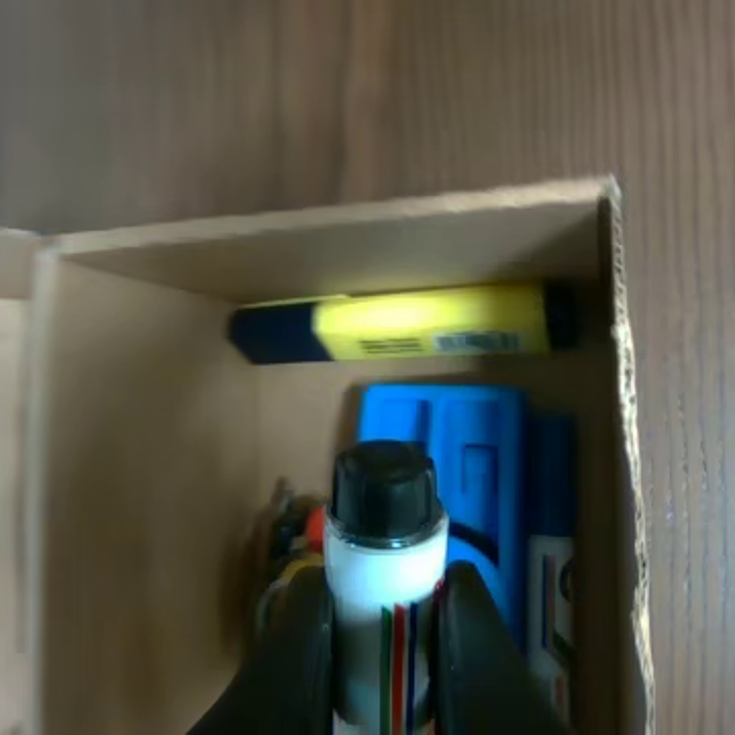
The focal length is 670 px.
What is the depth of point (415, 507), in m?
0.078
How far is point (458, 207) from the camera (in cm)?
12.7
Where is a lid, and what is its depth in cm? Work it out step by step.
Position in the image: (388, 513)
Opposite edges: (385, 442), (385, 548)
Size in pixels = 548 - 442 = 106 px
Real size ~ 1.3 cm
Depth = focal length * real size / size in pixels = 670 * 1.3 / 106 = 8.2 cm
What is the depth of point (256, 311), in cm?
23.4
